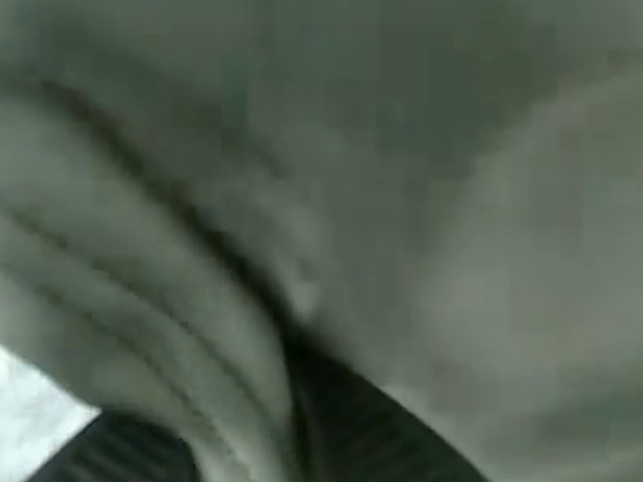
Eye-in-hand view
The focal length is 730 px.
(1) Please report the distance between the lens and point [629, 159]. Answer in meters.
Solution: 0.110 meters
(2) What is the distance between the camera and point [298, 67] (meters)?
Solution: 0.097 meters
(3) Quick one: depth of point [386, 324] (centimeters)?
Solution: 12.3 centimeters
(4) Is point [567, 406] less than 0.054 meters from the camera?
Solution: no
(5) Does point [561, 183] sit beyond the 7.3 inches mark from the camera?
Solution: no
